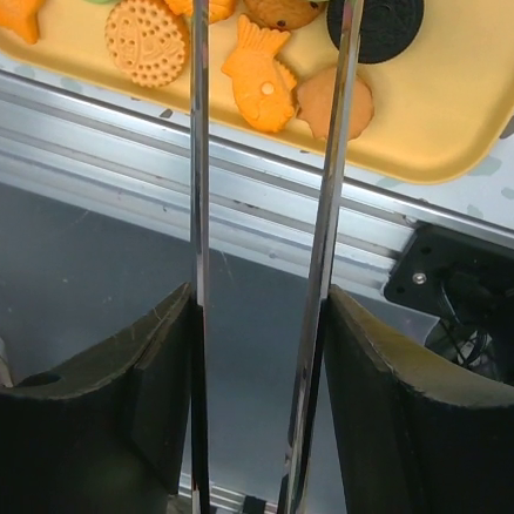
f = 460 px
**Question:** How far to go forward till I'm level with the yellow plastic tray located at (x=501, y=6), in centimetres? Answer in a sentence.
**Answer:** In the gripper's forward direction, the gap from the tips to the yellow plastic tray located at (x=501, y=6) measures 14.1 cm.

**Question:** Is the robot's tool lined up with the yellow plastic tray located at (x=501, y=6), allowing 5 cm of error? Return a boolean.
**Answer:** False

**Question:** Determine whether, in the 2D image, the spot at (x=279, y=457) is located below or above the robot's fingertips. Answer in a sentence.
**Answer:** In the 2D image, the spot at (x=279, y=457) is below the robot's fingertips.

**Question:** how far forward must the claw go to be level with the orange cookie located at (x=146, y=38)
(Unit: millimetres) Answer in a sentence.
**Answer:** Looking down the gripper's axis, the fingertips are behind the orange cookie located at (x=146, y=38) by 161 mm.

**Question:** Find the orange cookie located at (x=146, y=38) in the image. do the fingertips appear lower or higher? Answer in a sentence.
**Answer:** In the image, the fingertips appear lower than the orange cookie located at (x=146, y=38).

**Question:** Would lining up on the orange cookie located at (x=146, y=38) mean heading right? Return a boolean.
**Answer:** False

